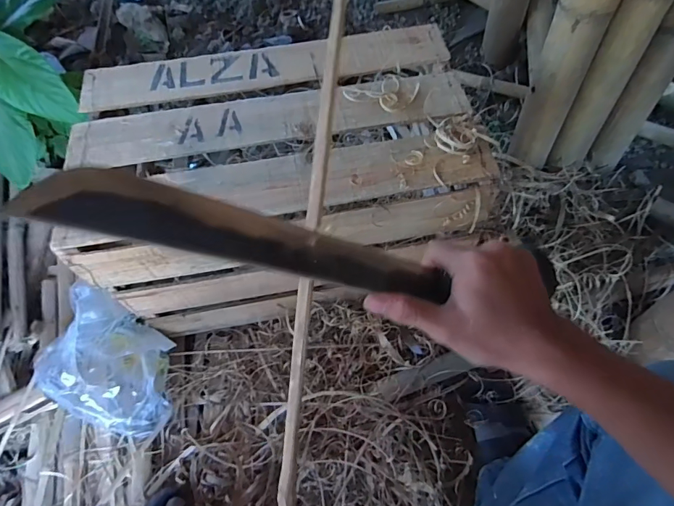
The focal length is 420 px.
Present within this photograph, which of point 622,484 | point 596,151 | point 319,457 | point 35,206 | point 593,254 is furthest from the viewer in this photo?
point 596,151

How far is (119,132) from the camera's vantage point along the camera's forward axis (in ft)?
2.04

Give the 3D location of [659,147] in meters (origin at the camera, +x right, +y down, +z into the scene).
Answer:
(0.774, -0.253, 1.010)

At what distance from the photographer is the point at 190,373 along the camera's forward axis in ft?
2.61

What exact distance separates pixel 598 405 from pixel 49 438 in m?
0.85

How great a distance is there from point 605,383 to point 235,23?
143.8 centimetres

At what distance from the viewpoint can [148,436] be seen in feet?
2.39

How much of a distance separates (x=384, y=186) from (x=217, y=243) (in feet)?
1.11

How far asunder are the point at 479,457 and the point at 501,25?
1052mm

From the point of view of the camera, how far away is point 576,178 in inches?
36.45

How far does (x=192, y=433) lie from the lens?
0.76 m

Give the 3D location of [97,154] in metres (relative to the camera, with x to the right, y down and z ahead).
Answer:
(-0.343, -0.142, 0.602)

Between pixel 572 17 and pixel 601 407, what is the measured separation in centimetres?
62.1

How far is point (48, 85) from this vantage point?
0.82 meters

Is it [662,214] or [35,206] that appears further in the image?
[662,214]

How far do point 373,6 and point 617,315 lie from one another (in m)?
1.13

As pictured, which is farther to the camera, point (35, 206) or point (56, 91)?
point (56, 91)

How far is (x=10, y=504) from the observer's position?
2.470ft

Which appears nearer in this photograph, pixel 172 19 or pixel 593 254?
pixel 593 254

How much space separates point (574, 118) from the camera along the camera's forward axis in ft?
2.75

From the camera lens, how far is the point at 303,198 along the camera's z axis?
0.55 meters

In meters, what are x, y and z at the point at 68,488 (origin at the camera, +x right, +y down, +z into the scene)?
(-0.457, 0.401, 0.716)

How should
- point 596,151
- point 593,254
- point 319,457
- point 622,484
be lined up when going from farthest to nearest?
point 596,151
point 593,254
point 319,457
point 622,484
